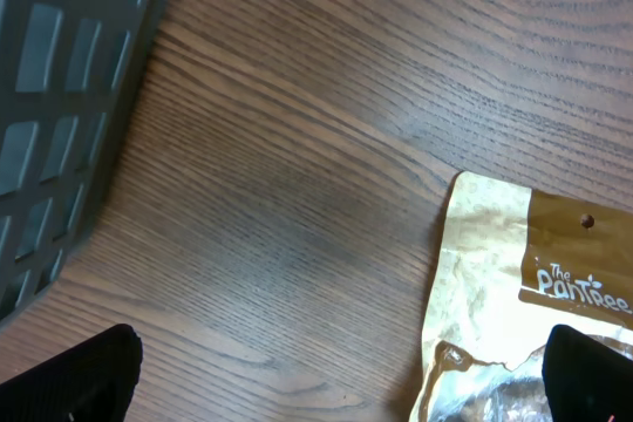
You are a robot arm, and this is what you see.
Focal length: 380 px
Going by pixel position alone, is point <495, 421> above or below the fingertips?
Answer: below
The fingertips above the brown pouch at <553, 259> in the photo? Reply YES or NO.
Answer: NO
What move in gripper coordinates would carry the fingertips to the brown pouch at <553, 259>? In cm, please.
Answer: right by 11.9, down by 4.1 and forward by 10.3
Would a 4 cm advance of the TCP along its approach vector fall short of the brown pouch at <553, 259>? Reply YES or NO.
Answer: YES
